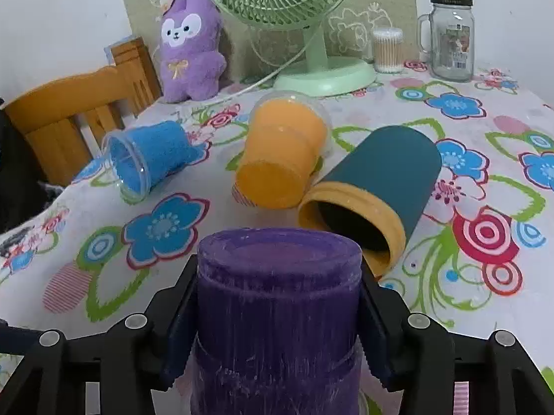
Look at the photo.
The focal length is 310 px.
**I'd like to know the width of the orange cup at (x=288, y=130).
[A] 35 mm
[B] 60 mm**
[B]

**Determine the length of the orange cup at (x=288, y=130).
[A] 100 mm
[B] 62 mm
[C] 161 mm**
[A]

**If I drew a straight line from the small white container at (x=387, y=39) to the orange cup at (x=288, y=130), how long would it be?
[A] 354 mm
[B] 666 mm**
[A]

